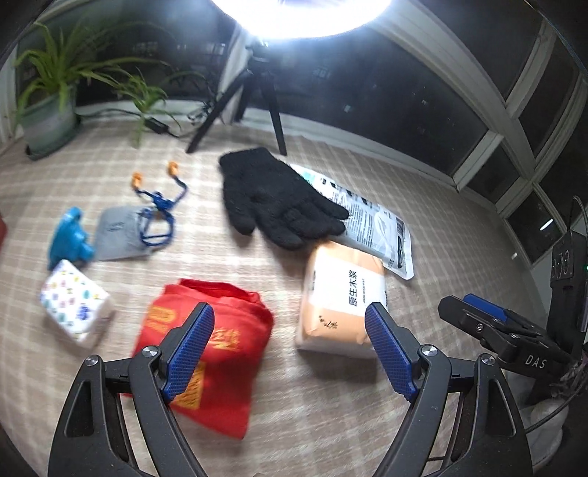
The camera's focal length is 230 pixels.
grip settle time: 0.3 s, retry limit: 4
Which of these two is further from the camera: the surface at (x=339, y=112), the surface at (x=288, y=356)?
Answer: surface at (x=339, y=112)
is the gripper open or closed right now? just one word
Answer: open
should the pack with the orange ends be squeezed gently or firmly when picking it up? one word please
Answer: gently
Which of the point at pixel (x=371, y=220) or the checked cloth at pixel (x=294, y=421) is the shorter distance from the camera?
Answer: checked cloth
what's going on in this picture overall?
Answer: a robot gripper is reaching over a table with a checked cover and assorted small items on it, with a bright lamp and some plants by the windows.
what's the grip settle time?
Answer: the grip settle time is 0.3 s.
